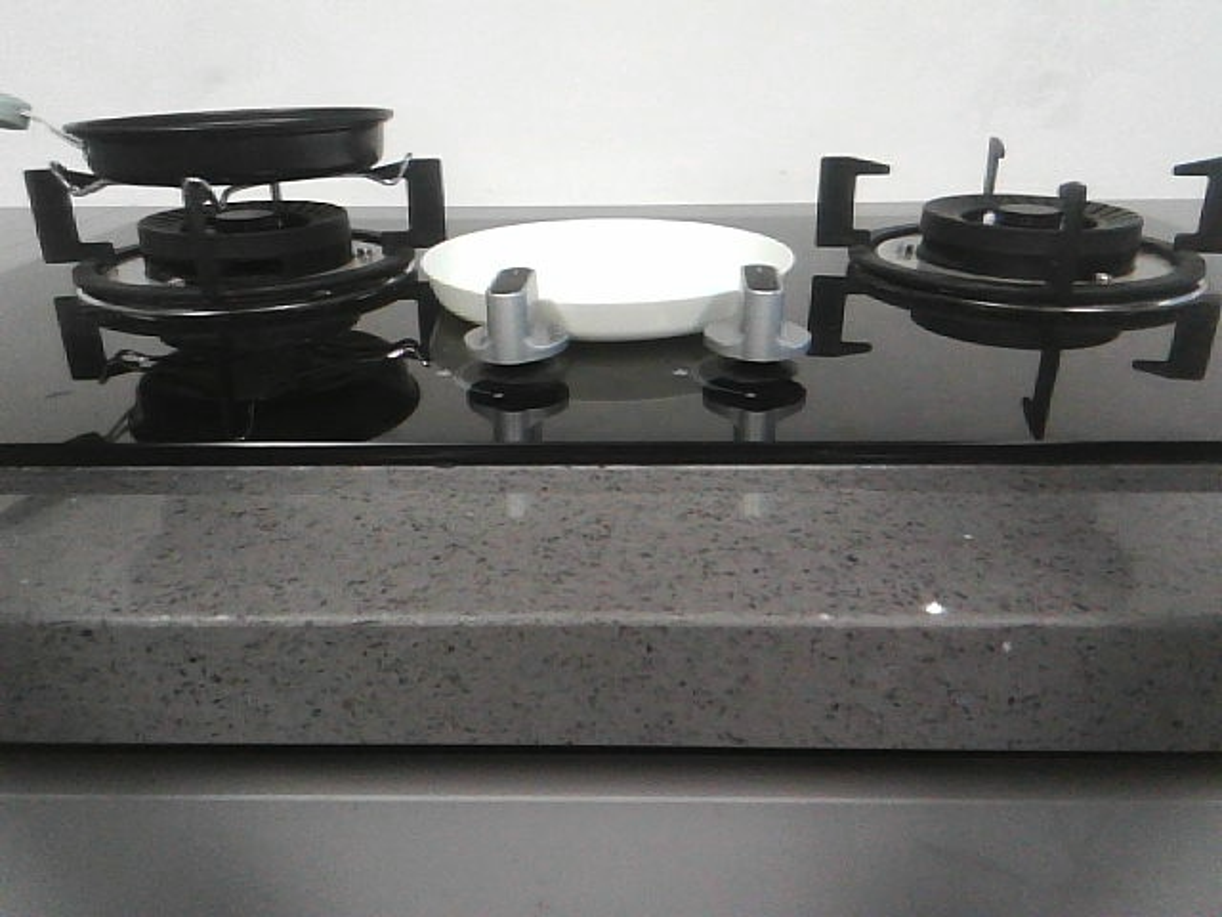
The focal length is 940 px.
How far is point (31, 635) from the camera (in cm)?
23.5
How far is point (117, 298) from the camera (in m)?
0.460
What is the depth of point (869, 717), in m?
0.241
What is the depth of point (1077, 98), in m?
0.752
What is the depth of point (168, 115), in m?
0.770
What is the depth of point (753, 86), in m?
0.750
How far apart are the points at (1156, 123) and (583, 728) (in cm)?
76.0
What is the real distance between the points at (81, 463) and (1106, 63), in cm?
77.7
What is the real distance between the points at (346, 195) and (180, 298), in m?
0.364
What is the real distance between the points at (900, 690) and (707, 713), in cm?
4.9
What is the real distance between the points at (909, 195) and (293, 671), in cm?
69.0
